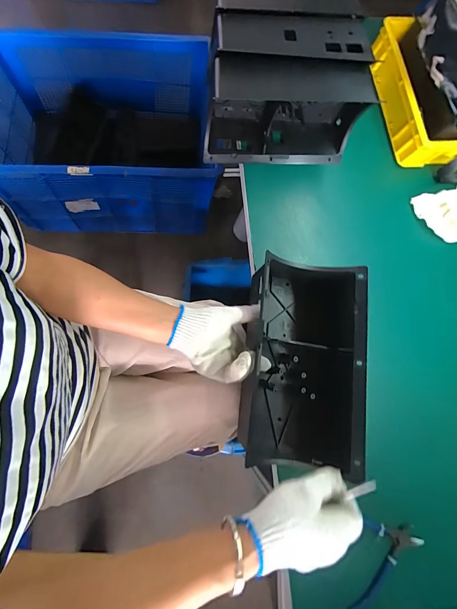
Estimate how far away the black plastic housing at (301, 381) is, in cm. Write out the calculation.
Opposite edges: (319, 268), (300, 464)
Real size: about 32.6 cm
Size in the image = sqrt((319 - 300)^2 + (464 - 268)^2) = 197 px
Focal length: about 300 px
Distance from the camera = focal length * real size / size in the image = 300 * 32.6 / 197 = 49.6 cm
